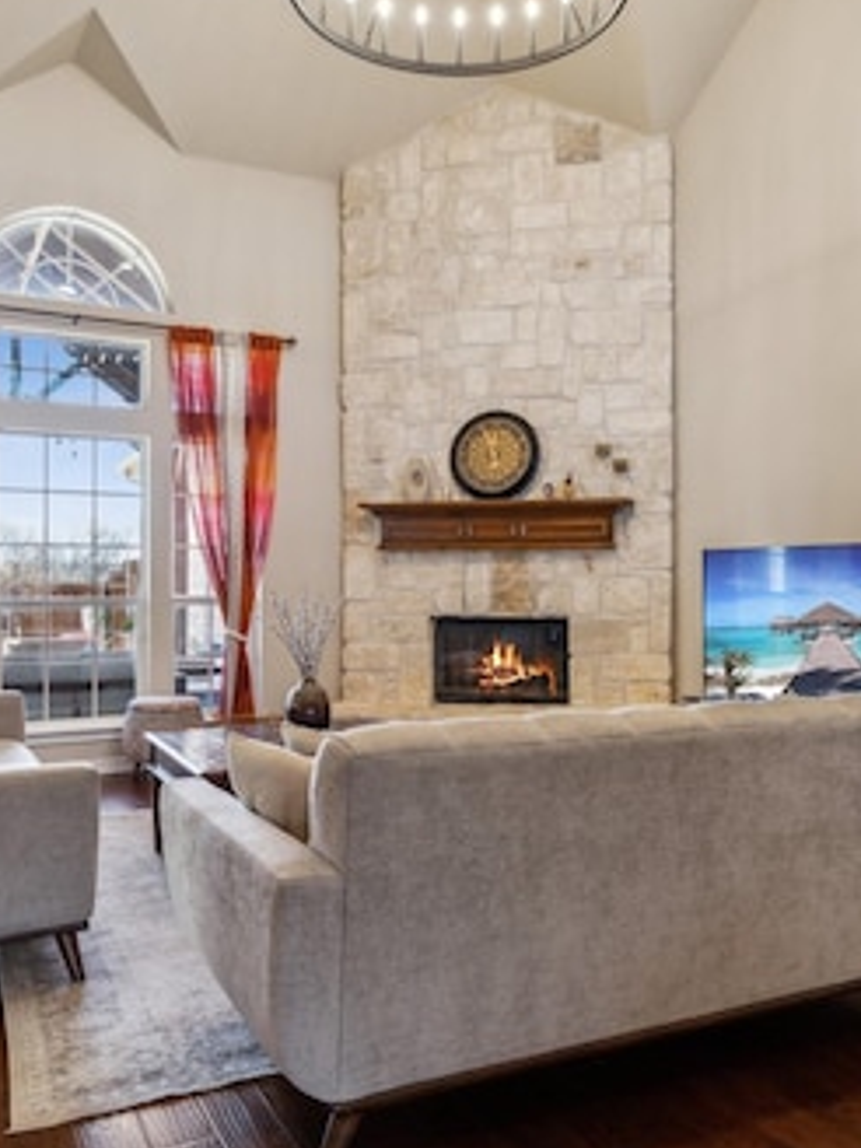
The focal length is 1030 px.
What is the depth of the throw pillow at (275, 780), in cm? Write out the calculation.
Edge pixels: (230, 733), (305, 841)
Physical size ≈ 29.6 cm
Apparent size = √((305 − 230)² + (841 − 733)²) = 131 px
Distance = focal length × physical size / apparent size = 1030 × 29.6 / 131 = 232.7 cm
